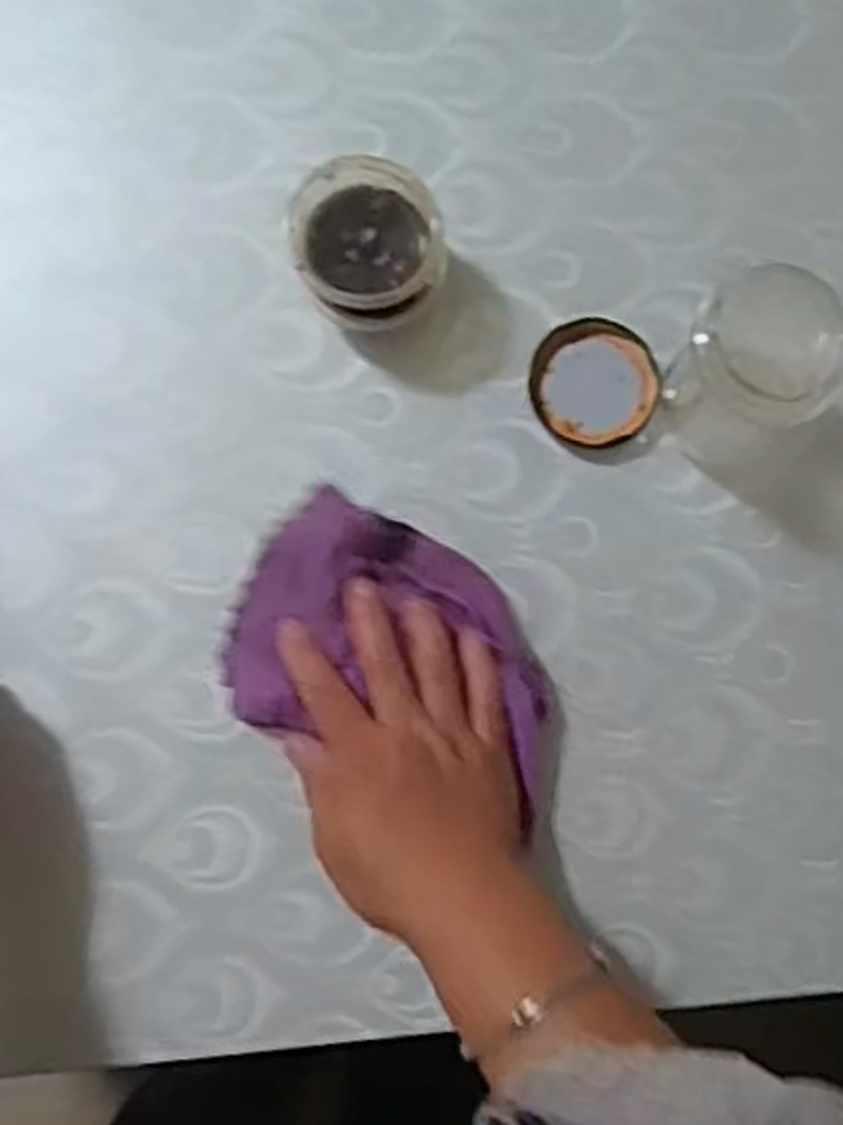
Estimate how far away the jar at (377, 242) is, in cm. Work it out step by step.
Endpoints: (365, 154), (365, 330)
Real size ~ 8.4 cm
Apparent size = 330 - 154 = 176 px
Focal length ~ 1140 px
Depth = focal length * real size / apparent size = 1140 * 8.4 / 176 = 54.4 cm
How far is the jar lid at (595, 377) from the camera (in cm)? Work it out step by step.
Endpoints: (526, 385), (664, 385)
Real size ~ 6.9 cm
Apparent size = 664 - 526 = 138 px
Depth = focal length * real size / apparent size = 1140 * 6.9 / 138 = 57.0 cm
